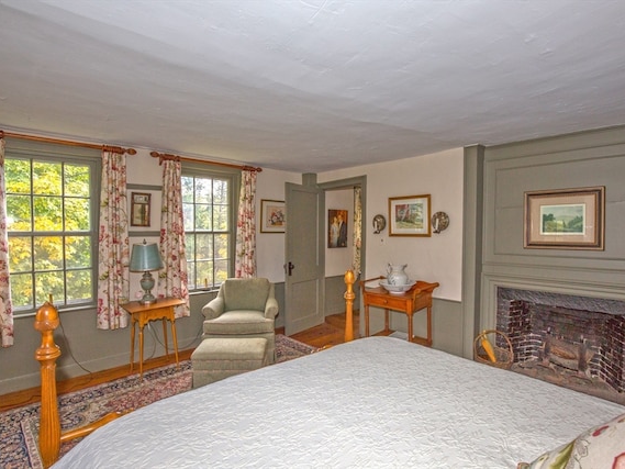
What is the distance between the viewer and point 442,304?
3803mm

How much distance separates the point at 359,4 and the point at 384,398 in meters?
1.59

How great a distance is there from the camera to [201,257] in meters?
4.50

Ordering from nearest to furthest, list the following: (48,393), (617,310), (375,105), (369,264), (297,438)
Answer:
1. (297,438)
2. (48,393)
3. (375,105)
4. (617,310)
5. (369,264)

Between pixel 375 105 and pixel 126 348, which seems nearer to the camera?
pixel 375 105

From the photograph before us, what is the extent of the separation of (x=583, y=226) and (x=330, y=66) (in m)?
2.74

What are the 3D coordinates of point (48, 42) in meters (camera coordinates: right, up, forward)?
(-1.22, 0.89, 1.64)

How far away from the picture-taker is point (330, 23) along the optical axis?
4.66 ft

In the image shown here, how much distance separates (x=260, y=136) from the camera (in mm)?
3267

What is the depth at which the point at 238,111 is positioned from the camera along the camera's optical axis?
256cm

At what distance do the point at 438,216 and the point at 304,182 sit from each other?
232 cm

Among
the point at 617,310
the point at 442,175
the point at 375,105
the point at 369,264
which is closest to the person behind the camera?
the point at 375,105

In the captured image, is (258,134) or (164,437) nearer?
(164,437)

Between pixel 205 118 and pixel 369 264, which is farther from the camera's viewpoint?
pixel 369 264

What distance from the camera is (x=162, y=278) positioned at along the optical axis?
13.3ft

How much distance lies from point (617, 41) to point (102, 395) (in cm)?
430

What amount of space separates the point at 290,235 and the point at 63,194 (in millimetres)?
2551

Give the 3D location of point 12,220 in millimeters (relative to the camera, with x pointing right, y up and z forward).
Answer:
(-2802, 134, 3319)

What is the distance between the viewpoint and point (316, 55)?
1689 mm

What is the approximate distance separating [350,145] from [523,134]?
5.32 feet

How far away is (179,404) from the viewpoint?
1432 mm

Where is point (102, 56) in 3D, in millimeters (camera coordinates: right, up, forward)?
(-1051, 895, 1761)

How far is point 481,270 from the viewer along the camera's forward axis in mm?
3626
